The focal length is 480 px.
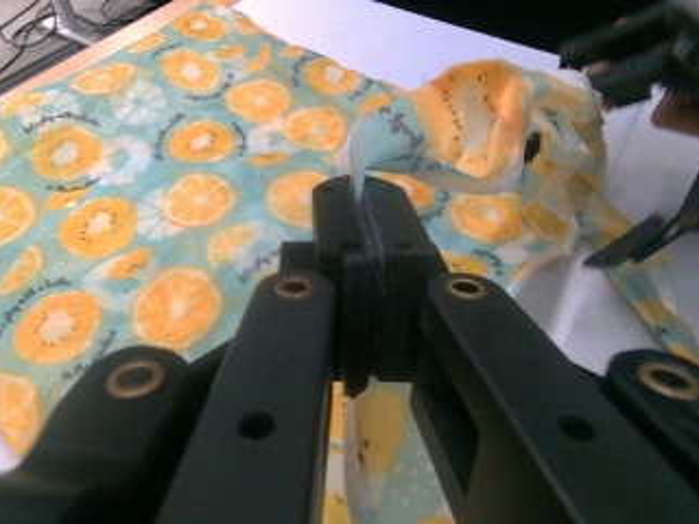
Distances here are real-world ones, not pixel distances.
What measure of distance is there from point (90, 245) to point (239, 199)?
0.308 ft

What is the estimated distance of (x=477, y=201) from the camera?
316 millimetres

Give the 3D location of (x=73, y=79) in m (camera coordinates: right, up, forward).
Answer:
(-0.207, 0.137, 0.342)

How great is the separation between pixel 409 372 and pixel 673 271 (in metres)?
0.27

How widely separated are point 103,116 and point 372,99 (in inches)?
7.93

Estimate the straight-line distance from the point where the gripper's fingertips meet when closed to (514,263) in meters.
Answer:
0.20

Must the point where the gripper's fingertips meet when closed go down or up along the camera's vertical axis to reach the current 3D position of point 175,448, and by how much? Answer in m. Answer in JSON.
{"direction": "down", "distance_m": 0.021}

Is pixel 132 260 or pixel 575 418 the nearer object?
pixel 575 418

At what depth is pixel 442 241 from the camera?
0.30 metres

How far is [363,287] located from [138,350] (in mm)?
43

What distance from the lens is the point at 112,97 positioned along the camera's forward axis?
341mm

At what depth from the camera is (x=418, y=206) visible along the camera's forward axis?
0.32m

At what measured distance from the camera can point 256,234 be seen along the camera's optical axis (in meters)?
0.29

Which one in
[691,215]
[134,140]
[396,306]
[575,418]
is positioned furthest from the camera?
[134,140]

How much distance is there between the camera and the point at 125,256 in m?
0.27

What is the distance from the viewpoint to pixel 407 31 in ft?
1.49

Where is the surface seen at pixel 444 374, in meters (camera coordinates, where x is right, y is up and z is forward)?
(0.016, -0.019, 0.082)

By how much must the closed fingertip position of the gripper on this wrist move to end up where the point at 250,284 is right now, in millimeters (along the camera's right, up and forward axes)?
(-61, -11, 158)

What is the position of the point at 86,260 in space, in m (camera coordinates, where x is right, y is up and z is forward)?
(-0.155, 0.001, 0.270)

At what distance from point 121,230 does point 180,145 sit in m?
0.08

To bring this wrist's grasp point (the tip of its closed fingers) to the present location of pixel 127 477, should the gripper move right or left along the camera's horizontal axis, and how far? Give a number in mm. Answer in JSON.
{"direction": "left", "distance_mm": 26}

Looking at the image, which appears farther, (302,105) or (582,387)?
(302,105)

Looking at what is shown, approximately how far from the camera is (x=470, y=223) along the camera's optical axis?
0.31m

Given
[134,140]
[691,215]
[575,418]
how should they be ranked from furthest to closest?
[134,140] > [691,215] > [575,418]

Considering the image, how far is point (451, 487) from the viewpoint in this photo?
0.249ft

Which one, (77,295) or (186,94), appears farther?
(186,94)

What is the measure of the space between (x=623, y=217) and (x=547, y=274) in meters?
0.08
